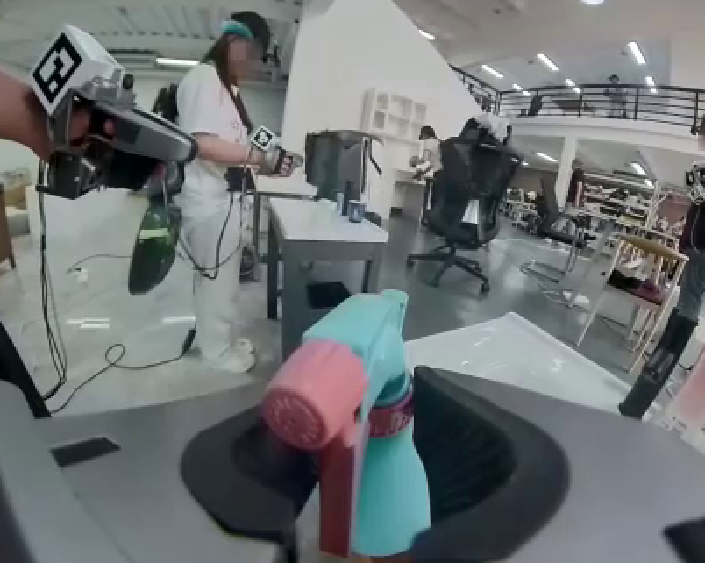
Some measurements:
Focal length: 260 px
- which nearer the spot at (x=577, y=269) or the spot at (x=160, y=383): The spot at (x=160, y=383).
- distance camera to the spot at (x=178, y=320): 5.3 feet.
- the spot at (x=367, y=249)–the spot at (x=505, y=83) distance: 32.8 feet.
